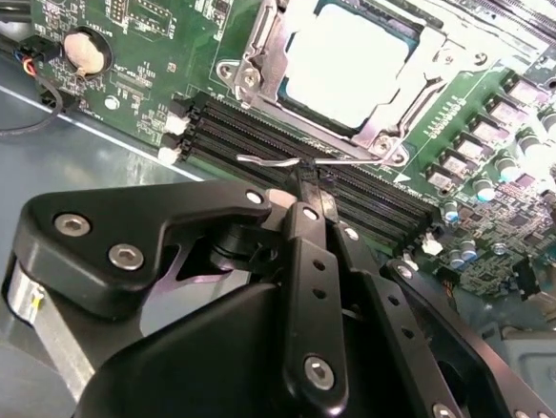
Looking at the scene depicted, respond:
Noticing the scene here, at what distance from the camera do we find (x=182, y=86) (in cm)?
18.9

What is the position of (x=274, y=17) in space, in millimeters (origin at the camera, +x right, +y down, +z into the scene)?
(-2, -77, 153)

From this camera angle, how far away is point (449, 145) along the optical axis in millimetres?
180

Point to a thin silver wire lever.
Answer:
[260, 162]

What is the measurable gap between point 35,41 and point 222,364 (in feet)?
0.634

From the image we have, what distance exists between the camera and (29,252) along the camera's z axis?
67 millimetres

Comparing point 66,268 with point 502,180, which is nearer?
point 66,268

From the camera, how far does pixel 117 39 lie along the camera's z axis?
179 millimetres

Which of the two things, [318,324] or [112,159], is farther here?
[112,159]

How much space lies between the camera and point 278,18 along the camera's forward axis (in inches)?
6.01

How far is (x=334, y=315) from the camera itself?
0.253 feet

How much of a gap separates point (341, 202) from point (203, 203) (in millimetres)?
129

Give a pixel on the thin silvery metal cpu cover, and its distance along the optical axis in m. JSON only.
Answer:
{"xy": [407, 91], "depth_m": 0.161}

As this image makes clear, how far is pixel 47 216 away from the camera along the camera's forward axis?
0.070 metres

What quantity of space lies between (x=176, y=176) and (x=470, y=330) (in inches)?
6.47

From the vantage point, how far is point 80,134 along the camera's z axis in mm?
205

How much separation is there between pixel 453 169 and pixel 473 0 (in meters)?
0.072

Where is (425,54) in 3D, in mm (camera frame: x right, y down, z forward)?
(59, -61, 150)

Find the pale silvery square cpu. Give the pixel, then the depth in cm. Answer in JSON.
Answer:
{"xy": [346, 57], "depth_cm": 15.6}

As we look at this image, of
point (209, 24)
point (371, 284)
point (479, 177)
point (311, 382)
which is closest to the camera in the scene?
point (311, 382)
